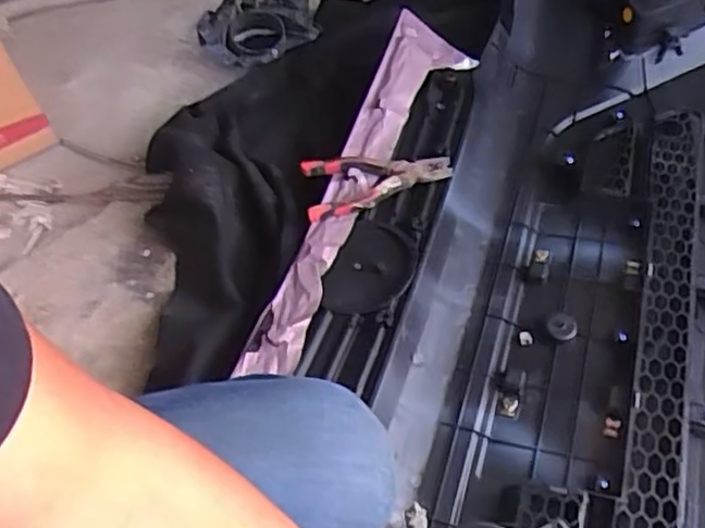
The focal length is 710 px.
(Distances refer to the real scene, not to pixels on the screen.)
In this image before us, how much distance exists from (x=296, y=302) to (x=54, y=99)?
2.600 ft

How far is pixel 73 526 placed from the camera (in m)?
0.30

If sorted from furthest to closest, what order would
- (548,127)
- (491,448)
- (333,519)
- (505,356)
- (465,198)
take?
(548,127)
(465,198)
(505,356)
(491,448)
(333,519)

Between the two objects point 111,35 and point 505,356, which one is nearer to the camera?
point 505,356

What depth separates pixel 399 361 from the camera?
31.48 inches

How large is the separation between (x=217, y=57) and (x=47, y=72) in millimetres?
377

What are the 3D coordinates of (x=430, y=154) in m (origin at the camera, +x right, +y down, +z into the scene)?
(0.106, -0.148, 0.962)

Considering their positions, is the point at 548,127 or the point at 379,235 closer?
the point at 379,235

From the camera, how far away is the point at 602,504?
68.2cm

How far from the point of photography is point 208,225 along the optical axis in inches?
37.90

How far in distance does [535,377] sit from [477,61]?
0.51 m

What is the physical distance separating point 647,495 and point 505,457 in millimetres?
148

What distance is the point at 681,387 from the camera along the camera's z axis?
743mm

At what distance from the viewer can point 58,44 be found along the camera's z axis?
148.6 cm

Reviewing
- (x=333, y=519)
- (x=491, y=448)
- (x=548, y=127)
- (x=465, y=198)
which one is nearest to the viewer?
(x=333, y=519)

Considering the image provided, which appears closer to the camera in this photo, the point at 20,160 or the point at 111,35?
the point at 20,160

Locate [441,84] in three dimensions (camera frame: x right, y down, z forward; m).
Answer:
(0.134, -0.271, 1.070)

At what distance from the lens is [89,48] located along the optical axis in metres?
1.45

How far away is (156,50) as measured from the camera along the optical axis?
149.1 cm

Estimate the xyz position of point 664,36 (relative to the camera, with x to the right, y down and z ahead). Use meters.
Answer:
(0.470, -0.344, 1.051)

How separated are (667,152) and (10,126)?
1001 millimetres

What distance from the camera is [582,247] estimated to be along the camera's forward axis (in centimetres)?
92.2

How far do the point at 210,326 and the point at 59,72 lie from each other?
82.4cm
